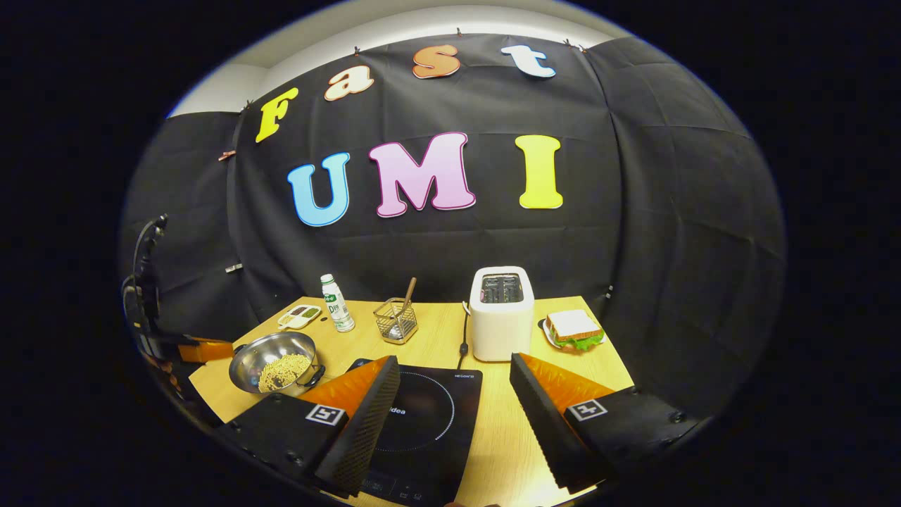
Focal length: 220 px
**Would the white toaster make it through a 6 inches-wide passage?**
Yes

